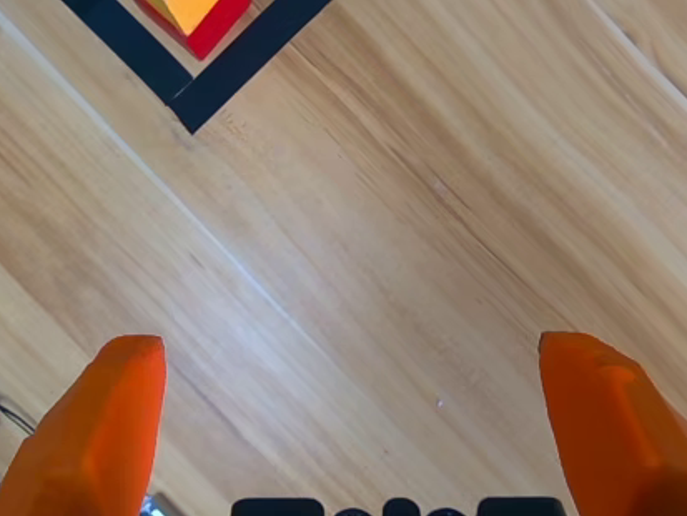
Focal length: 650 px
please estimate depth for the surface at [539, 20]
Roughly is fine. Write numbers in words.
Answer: Thirty-four centimetres
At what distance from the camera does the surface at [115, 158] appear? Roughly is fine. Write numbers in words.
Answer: Thirty-four centimetres
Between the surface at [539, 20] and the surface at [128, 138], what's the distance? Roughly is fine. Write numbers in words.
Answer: Twenty-two centimetres
